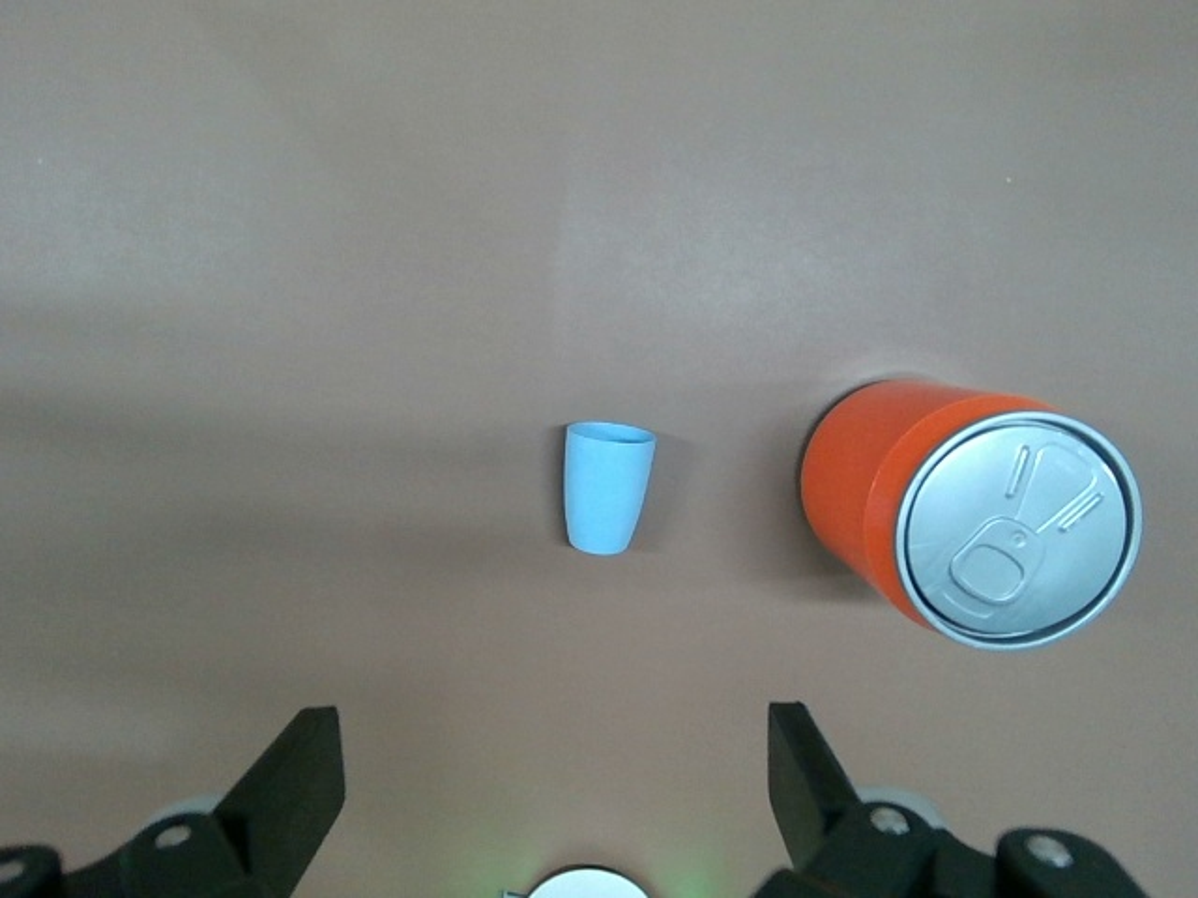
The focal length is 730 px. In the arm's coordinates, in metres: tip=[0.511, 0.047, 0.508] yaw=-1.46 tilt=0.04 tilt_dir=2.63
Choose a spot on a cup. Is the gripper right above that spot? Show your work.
Cup: pixel (609, 457)
Going straight down, the gripper lands at: (596, 446)
Offset right in the image ~ 0.010 m
Offset up in the image ~ -0.009 m
Image right, in the arm's axes = (cos(yaw), sin(yaw)) = (cos(-1.46), sin(-1.46)) = (0.111, -0.994)
Image up, in the arm's axes = (-sin(yaw), cos(yaw)) = (0.994, 0.111)
Move = offset right * image right + offset up * image up = 0.010 * (0.111, -0.994) + (-0.009) * (0.994, 0.111) = (-0.008, -0.011) m
Target = tip + move = (0.511, 0.047) + (-0.008, -0.011) = (0.503, 0.036) m
Length of the move = sqrt((-0.008)**2 + (-0.011)**2) = 0.014 m
Lined up (within 0.02 m)? 0.014 < 0.02, so yes
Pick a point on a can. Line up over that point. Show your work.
Can: pixel (983, 506)
Going straight down, the gripper lands at: (596, 446)
Offset right in the image ~ 0.258 m
Offset up in the image ~ -0.024 m
Image right, in the arm's axes = (cos(yaw), sin(yaw)) = (cos(-1.46), sin(-1.46)) = (0.111, -0.994)
Image up, in the arm's axes = (-sin(yaw), cos(yaw)) = (0.994, 0.111)
Move = offset right * image right + offset up * image up = 0.258 * (0.111, -0.994) + (-0.024) * (0.994, 0.111) = (0.005, -0.259) m
Target = tip + move = (0.511, 0.047) + (0.005, -0.259) = (0.516, -0.212) m
Length of the move = sqrt(0.005**2 + (-0.259)**2) = 0.259 m
Lined up to begin with (within 0.02 m)? 0.259 >= 0.02, so no
